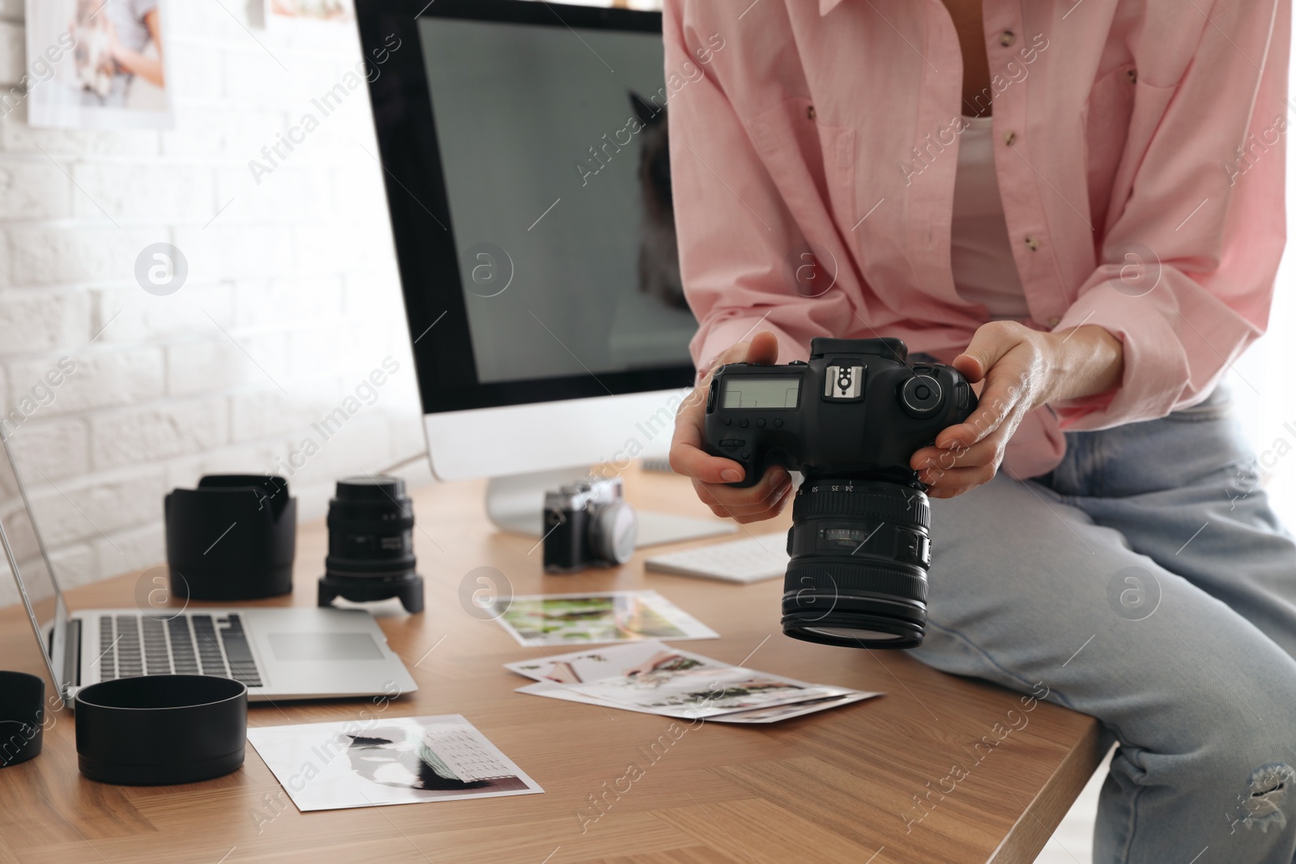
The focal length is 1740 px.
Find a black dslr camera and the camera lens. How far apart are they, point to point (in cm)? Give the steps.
Black dslr camera: at (846, 478), depth ≈ 100.7 cm
Camera lens: at (857, 563), depth ≈ 98.0 cm
Gap across the image ≈ 4.8 cm
Depth gap = 100.7 − 98.0 = 2.7 cm
Total distance = √(gap across the image² + depth gap²) = √(4.8² + 2.7²) = 5.5 cm
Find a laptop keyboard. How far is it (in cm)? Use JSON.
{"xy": [175, 647], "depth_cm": 118.3}
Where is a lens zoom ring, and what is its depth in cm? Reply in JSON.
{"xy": [853, 580], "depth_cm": 97.7}
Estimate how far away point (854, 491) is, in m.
0.997
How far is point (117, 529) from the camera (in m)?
1.623
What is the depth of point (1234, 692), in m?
1.086
